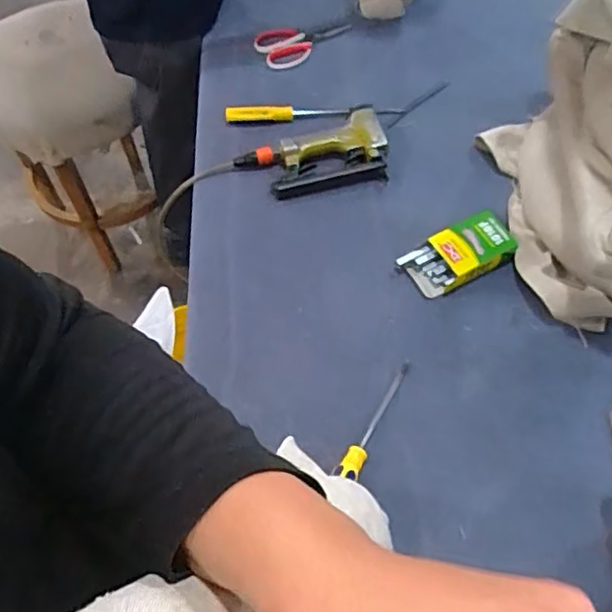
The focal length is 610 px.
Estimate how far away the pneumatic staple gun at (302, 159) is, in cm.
98.3
